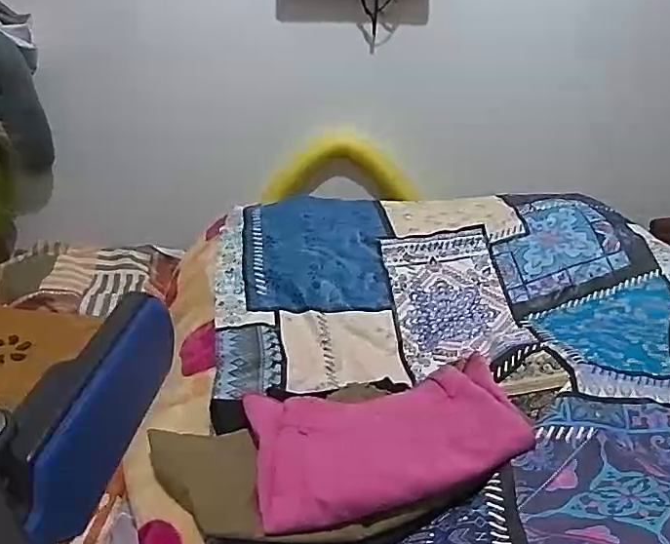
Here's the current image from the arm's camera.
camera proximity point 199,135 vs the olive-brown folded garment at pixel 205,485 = The olive-brown folded garment at pixel 205,485.
